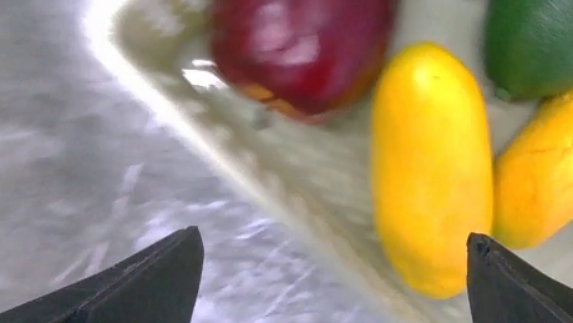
[request] If this photo were flipped top-to-bottom, which side of the maroon fruit at (308, 13) would the plain dark green oval fruit at (564, 3) be on: left or right?
[reply] right
[request] Suppose the plain dark green oval fruit at (564, 3) moved straight down the image without any sideways drift. Would it end up in the right half of the frame?
[reply] yes
